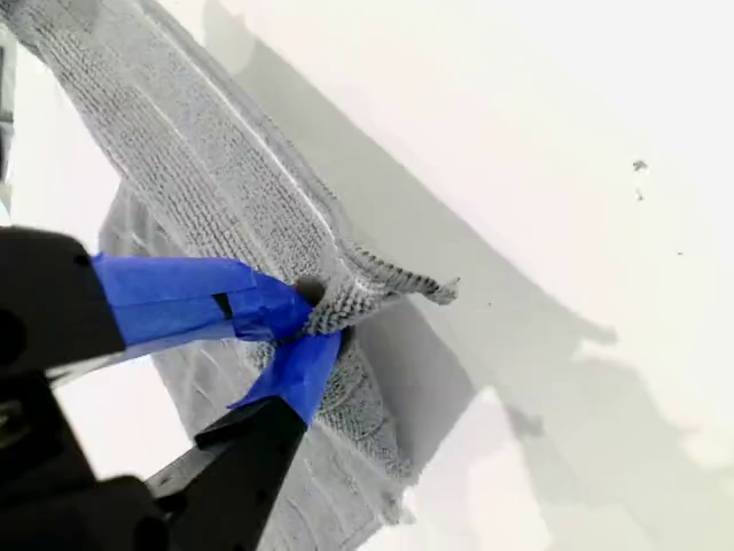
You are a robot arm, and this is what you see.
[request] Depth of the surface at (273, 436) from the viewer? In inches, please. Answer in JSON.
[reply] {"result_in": 3.8}
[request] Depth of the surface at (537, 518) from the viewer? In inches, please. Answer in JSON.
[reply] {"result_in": 7.3}
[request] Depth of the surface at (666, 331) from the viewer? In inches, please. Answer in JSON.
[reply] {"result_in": 6.0}
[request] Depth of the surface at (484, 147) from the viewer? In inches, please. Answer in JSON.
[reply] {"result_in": 7.2}
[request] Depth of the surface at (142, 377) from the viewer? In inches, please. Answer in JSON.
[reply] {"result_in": 15.2}
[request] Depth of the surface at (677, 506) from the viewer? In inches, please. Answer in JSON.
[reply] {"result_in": 6.1}
